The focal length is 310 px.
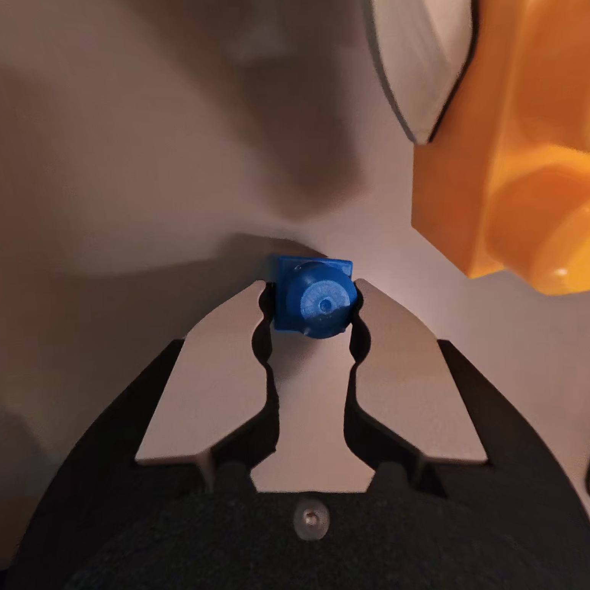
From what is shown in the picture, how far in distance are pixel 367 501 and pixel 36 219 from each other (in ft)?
0.551

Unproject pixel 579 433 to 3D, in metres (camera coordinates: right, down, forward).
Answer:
(0.212, 0.103, 0.213)

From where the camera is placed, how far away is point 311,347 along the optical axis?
170mm

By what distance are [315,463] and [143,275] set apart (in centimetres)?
14.3

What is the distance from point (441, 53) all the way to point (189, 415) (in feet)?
0.314

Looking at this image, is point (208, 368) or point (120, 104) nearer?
point (208, 368)

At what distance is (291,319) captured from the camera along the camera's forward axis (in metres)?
0.110

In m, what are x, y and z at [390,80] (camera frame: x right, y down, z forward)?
(0.023, -0.050, 0.072)

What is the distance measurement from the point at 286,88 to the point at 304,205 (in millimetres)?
53

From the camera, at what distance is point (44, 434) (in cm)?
15.5

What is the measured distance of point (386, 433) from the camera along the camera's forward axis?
65 millimetres

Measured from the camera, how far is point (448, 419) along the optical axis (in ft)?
0.220

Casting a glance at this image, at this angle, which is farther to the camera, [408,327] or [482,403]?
[408,327]

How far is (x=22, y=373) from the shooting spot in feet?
0.490

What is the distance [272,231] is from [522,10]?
4.64 inches

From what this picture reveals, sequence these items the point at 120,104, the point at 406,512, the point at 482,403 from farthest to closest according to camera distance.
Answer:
1. the point at 120,104
2. the point at 482,403
3. the point at 406,512

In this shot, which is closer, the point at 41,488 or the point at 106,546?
the point at 106,546

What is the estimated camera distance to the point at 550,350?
19.7 centimetres

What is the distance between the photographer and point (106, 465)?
0.202 ft

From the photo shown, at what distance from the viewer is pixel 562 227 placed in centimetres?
6.0

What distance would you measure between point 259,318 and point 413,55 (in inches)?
3.11

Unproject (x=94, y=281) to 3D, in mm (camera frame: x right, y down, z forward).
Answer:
(-92, -6, 148)

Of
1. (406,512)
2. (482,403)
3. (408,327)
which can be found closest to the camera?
(406,512)
